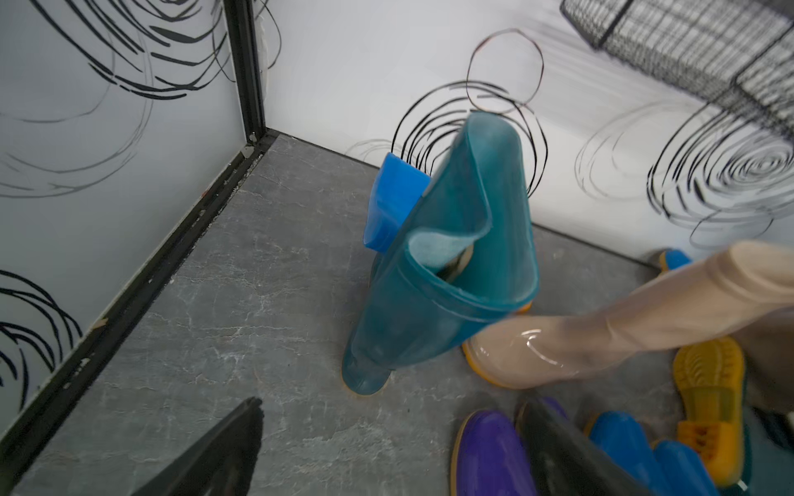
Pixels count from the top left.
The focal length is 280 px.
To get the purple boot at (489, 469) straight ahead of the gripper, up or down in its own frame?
Down.
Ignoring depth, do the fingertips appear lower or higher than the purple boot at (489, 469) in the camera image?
Higher.
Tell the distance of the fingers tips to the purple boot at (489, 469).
264 millimeters.
